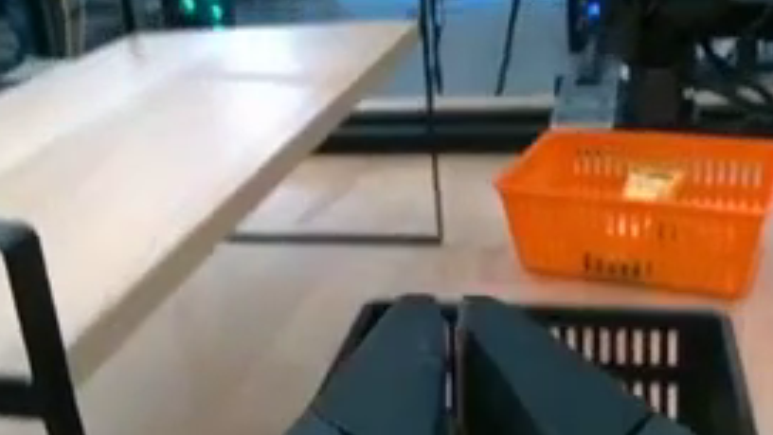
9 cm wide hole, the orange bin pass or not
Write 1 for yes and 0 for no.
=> 0
